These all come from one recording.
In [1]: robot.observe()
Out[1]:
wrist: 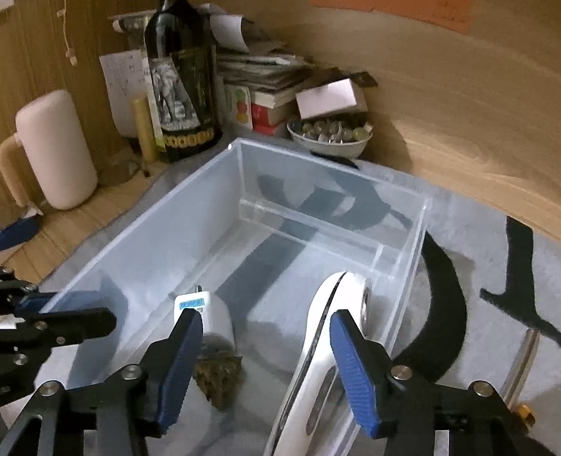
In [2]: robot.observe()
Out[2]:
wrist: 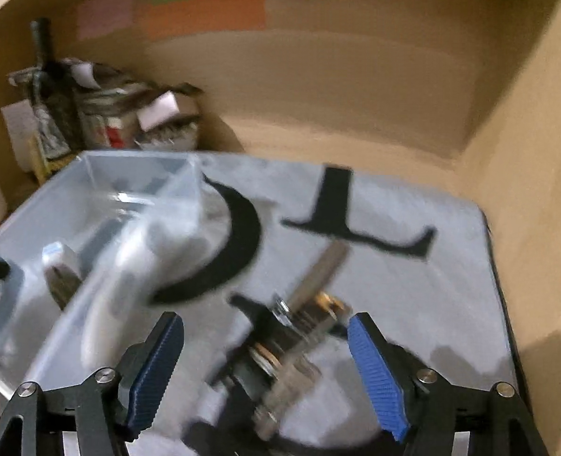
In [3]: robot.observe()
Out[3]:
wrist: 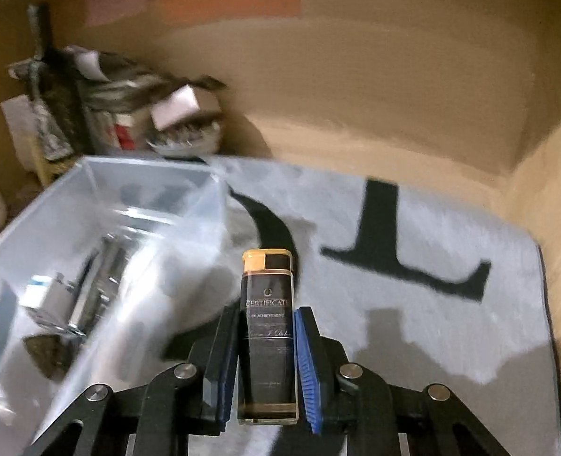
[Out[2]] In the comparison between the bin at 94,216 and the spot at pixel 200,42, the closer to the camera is the bin at 94,216.
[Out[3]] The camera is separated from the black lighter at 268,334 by 11.0 centimeters.
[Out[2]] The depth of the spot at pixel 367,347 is 9.1 centimeters.
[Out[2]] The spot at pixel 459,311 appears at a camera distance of 22.0 centimeters.
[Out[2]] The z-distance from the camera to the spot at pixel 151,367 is 7.2 centimeters.
